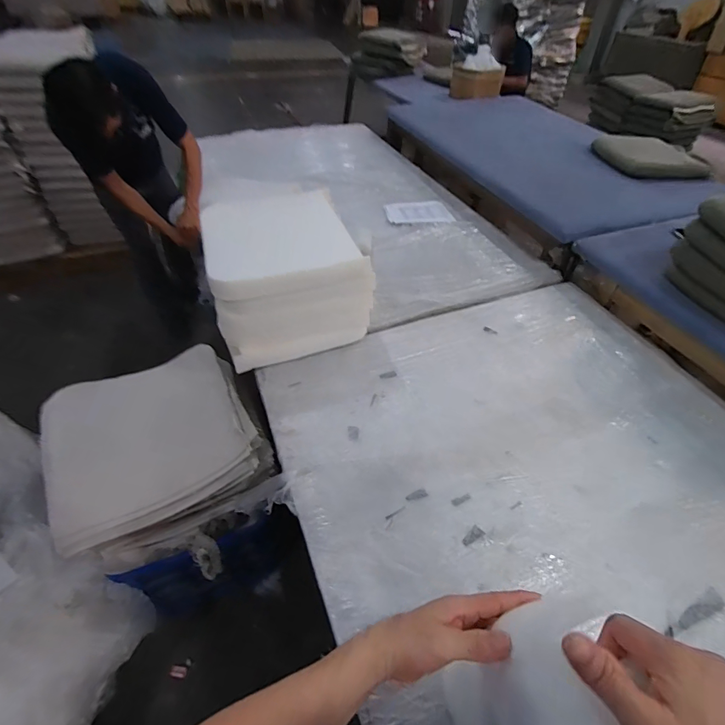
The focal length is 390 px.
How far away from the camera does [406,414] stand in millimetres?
1040

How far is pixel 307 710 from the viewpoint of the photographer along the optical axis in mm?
360

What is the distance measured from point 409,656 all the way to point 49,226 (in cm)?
279.0

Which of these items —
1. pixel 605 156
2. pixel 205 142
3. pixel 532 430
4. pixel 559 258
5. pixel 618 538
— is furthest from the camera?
pixel 205 142

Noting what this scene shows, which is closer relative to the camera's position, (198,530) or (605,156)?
(198,530)

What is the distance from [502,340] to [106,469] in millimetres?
1189

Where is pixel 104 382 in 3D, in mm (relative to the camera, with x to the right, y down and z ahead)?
(-754, 59, 1142)

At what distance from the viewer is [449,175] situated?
8.356 feet

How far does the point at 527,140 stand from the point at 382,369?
187.2 cm

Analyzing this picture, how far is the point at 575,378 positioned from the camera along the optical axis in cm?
113.8

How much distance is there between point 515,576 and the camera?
0.77 metres

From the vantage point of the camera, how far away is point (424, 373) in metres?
1.14

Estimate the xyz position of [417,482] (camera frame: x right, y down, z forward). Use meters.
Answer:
(0.128, 0.282, 0.917)

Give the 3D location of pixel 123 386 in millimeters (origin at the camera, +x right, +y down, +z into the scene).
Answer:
(-696, 71, 1138)

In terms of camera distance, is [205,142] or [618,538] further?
[205,142]

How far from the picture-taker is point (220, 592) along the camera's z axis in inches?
48.81

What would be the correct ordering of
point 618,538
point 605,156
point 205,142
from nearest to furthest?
1. point 618,538
2. point 605,156
3. point 205,142

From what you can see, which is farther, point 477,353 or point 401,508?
point 477,353

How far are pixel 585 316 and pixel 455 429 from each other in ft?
2.26

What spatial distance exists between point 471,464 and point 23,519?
125.2cm

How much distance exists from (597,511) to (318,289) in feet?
2.84

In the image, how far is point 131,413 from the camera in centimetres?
109.6

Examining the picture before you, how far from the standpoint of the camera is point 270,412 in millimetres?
1035
